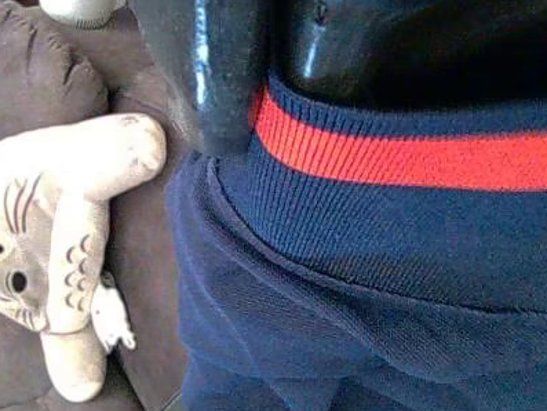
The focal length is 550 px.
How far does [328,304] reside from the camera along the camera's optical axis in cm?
8.2

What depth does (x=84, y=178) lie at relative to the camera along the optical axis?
0.62 m

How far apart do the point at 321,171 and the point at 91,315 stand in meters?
0.74

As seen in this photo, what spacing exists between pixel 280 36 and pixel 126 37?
733 mm

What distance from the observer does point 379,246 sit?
77 millimetres

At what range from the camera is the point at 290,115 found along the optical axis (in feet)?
0.21

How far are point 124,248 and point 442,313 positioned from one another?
2.079 feet

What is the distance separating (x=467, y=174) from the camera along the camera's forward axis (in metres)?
0.07

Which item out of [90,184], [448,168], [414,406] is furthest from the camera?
[90,184]

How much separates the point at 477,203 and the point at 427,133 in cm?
1.3

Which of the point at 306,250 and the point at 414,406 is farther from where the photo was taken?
the point at 414,406

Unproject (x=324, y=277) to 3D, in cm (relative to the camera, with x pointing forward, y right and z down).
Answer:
(8.2, 0.7, 1.1)

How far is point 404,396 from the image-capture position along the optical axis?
10.1 cm

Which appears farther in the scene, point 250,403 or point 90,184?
point 90,184

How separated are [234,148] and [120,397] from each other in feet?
2.83

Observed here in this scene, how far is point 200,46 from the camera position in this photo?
0.198ft

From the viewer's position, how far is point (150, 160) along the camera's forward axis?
59.7cm

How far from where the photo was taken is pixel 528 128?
6.2 cm

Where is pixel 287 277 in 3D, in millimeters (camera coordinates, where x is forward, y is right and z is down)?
(83, 2, 11)

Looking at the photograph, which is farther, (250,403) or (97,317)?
(97,317)

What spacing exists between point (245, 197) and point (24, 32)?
0.68 metres

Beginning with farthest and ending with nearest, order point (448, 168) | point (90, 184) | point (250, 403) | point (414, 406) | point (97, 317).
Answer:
point (97, 317)
point (90, 184)
point (250, 403)
point (414, 406)
point (448, 168)

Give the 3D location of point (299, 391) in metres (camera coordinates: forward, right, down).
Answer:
(0.117, 0.005, 0.039)
